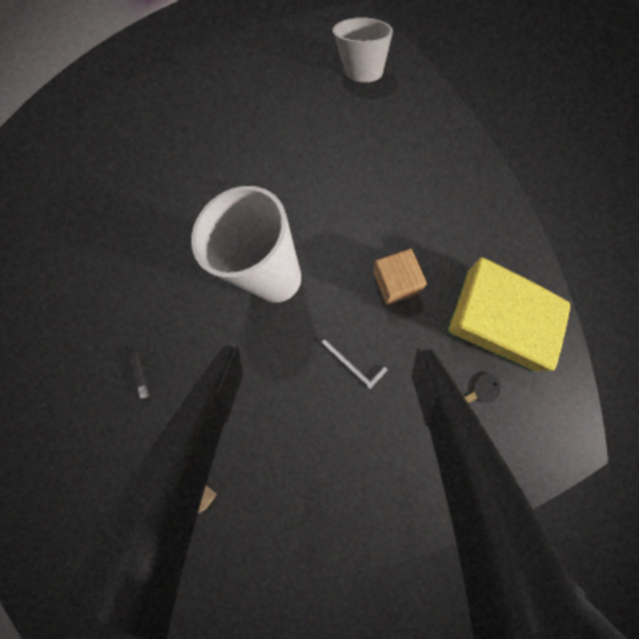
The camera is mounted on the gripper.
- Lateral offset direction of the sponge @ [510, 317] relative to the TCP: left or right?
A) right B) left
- A
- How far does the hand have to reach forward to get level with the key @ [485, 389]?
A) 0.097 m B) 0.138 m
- A
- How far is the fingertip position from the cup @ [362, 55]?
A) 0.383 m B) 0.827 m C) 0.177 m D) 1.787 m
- A
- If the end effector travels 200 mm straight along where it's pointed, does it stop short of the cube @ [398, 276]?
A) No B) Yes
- A
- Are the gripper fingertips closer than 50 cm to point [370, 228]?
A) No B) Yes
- B
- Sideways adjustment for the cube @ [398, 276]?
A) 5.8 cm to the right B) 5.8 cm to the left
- A
